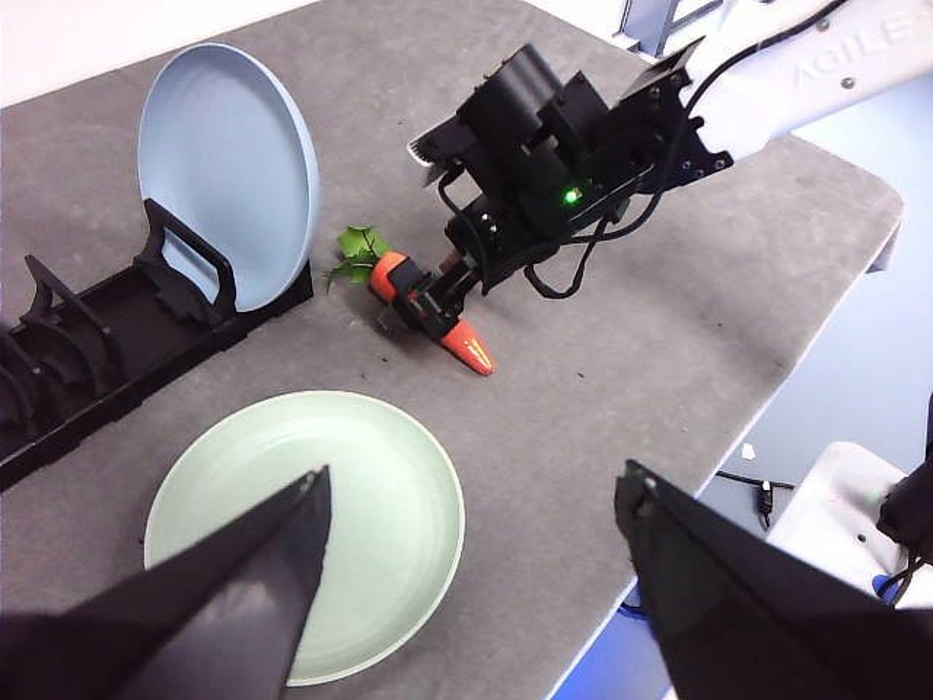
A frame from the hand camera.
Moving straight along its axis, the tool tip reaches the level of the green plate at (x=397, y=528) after 264 mm.
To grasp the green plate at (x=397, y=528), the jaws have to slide left.
